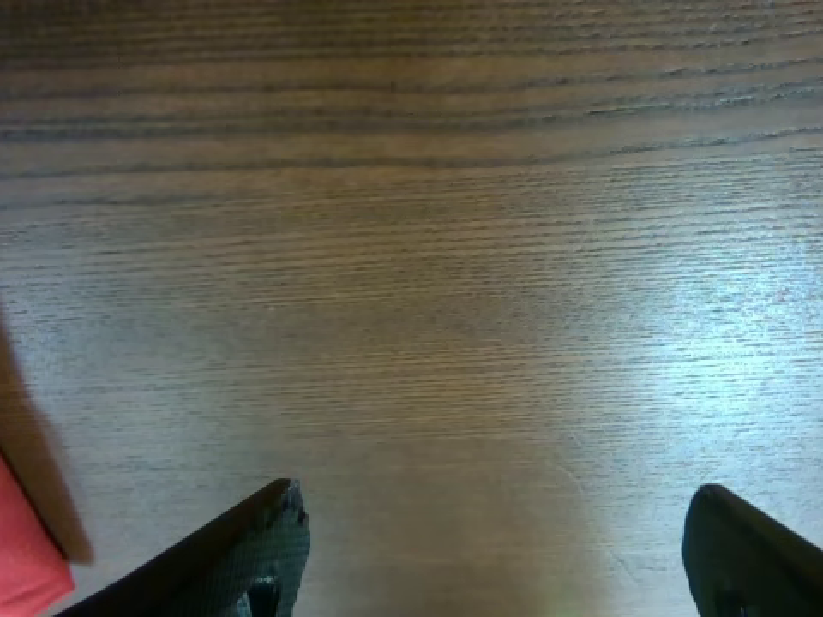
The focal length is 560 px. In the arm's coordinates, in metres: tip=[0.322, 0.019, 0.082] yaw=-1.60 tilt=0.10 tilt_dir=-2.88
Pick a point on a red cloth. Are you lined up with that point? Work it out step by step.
Red cloth: pixel (11, 573)
Where the gripper would land: (489, 271)
Error right in the image: about -0.195 m
Error up in the image: about -0.130 m
Image right, in the arm's axes = (cos(yaw), sin(yaw)) = (cos(-1.60), sin(-1.60)) = (-0.029, -1.000)
Image up, in the arm's axes = (-sin(yaw), cos(yaw)) = (1.000, -0.029)
Move = error right * image right + error up * image up = -0.195 * (-0.029, -1.000) + (-0.130) * (1.000, -0.029) = (-0.124, 0.199) m
Goal = tip + move = (0.322, 0.019) + (-0.124, 0.199) = (0.198, 0.218) m
Distance to move = sqrt((-0.124)^2 + 0.199^2) = 0.234 m
Lined up (within 0.02 m)? 0.234 >= 0.02, so no
